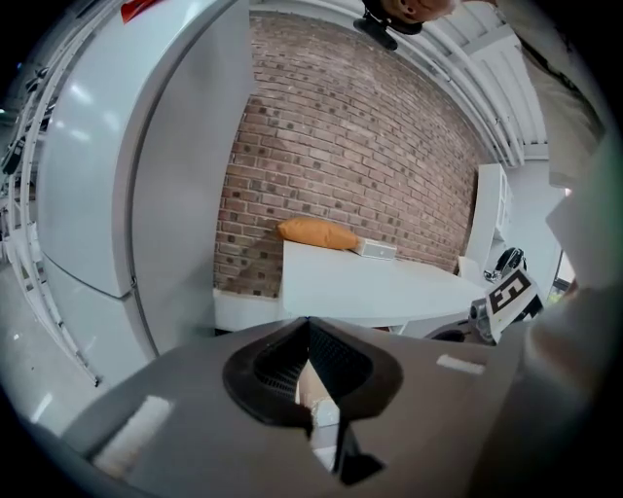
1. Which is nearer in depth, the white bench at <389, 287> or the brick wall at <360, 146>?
white bench
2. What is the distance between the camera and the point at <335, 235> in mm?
653
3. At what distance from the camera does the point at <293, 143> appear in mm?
665
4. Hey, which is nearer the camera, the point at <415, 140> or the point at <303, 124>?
point at <303, 124>
